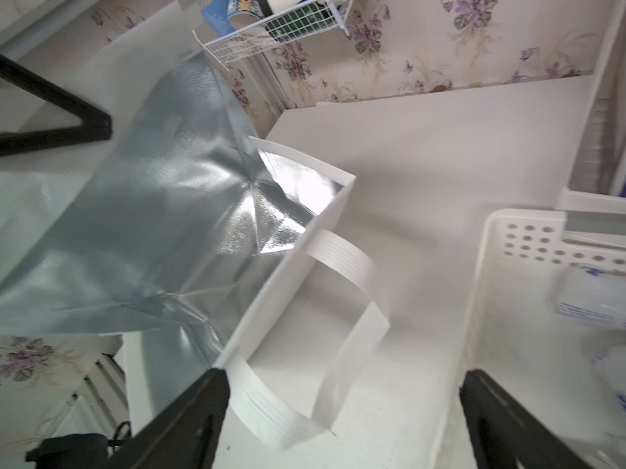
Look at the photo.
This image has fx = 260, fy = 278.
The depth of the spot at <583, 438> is 202 mm.
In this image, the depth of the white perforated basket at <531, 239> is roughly 241 mm.
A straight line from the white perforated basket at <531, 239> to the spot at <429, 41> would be 445 mm long.
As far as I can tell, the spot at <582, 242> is 217 mm from the camera.
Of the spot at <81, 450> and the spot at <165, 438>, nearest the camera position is the spot at <165, 438>.
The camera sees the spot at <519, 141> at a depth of 372 mm.
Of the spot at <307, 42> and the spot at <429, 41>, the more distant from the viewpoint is the spot at <307, 42>.
